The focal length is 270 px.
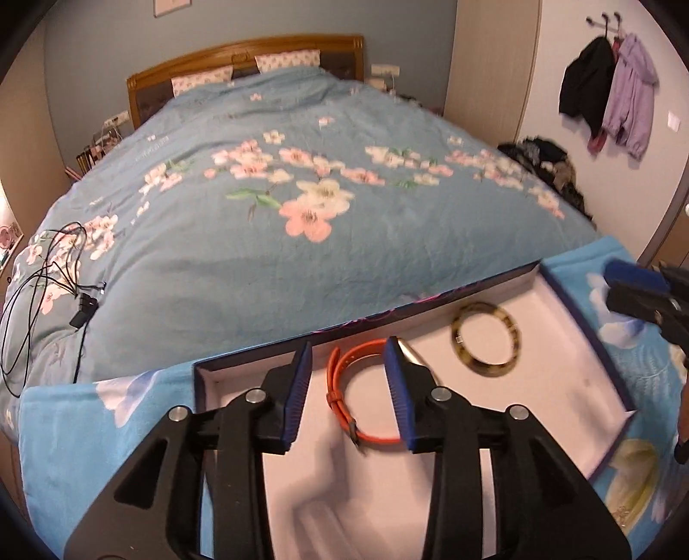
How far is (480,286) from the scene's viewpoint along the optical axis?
0.634 ft

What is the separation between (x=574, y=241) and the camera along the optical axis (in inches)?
17.24

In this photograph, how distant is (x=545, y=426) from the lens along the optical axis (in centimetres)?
13.2

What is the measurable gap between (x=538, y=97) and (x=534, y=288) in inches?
72.39

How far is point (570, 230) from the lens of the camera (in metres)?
0.460

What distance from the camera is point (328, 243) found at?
339 mm

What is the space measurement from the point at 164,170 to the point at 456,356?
0.675 meters

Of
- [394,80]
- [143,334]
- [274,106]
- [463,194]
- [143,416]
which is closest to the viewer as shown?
[143,416]

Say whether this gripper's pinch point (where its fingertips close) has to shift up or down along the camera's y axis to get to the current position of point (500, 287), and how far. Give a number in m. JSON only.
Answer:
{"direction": "up", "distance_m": 0.027}

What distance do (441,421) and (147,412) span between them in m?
0.183

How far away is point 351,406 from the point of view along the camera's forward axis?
5.92 inches

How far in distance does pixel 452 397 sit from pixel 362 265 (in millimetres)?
266

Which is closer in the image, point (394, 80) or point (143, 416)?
point (143, 416)

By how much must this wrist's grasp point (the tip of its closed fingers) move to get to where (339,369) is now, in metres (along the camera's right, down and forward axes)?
(-0.005, 0.020, 0.022)

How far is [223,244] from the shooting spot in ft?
1.025

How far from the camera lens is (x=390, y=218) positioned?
388 mm

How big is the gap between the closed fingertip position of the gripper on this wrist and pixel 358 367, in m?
0.045

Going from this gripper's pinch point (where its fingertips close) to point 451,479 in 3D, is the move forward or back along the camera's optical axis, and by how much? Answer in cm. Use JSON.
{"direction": "back", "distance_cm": 8.6}

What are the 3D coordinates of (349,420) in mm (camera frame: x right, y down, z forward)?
(1, 78, 130)

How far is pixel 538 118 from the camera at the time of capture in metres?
1.168

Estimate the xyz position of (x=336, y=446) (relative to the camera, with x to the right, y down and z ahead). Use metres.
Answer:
(-0.006, 0.099, 0.133)

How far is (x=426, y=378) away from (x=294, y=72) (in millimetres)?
1789

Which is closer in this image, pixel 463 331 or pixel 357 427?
pixel 357 427

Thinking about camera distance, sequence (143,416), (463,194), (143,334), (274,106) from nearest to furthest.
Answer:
(143,416) < (143,334) < (463,194) < (274,106)

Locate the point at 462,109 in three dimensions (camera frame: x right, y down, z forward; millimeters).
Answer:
(1005, -1472, 1824)

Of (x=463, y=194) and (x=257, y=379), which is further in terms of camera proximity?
(x=463, y=194)

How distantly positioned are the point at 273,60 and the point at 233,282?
174.6cm
